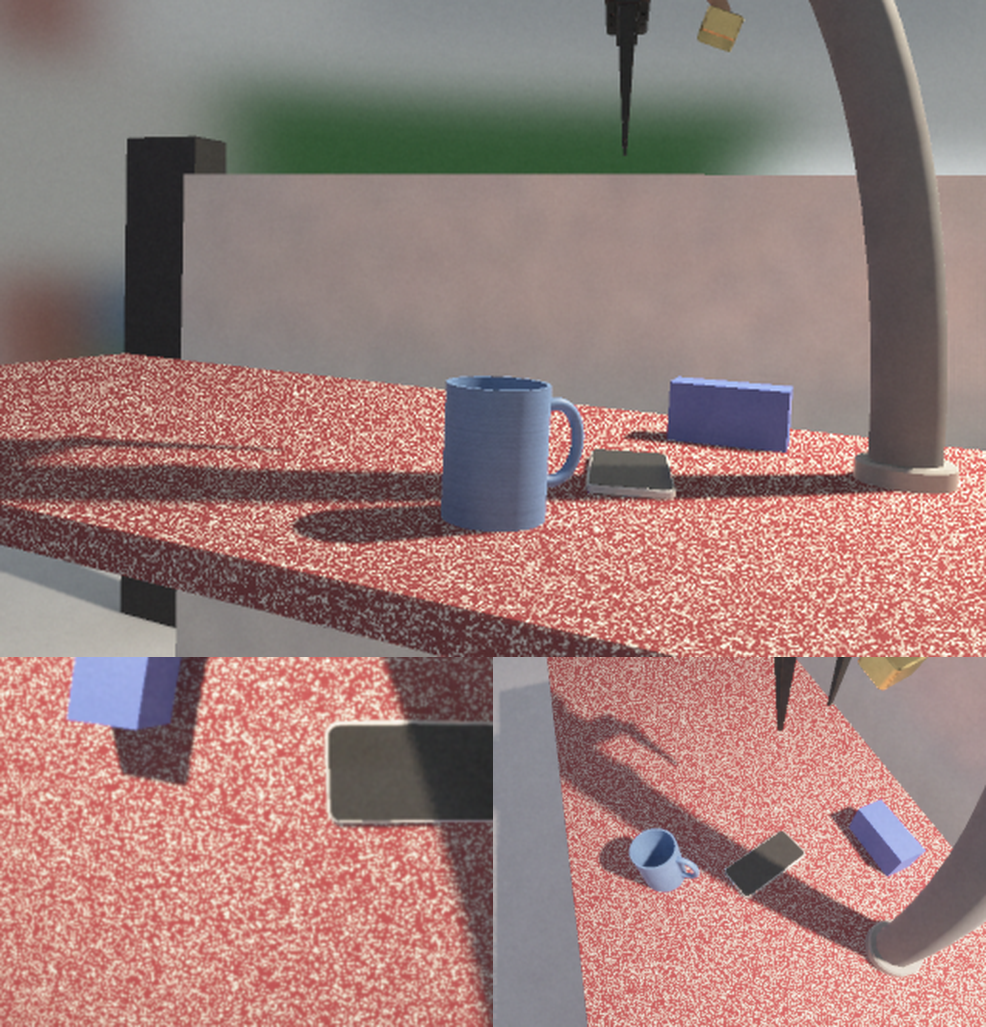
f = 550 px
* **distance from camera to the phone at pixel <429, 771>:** 14.5 in
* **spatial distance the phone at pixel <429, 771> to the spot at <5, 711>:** 13.8 in
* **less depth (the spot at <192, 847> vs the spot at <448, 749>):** The spot at <448, 749>
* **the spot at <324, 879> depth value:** 16.3 in
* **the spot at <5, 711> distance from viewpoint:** 17.0 in
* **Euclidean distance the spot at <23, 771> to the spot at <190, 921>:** 7.6 in
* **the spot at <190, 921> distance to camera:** 17.6 in
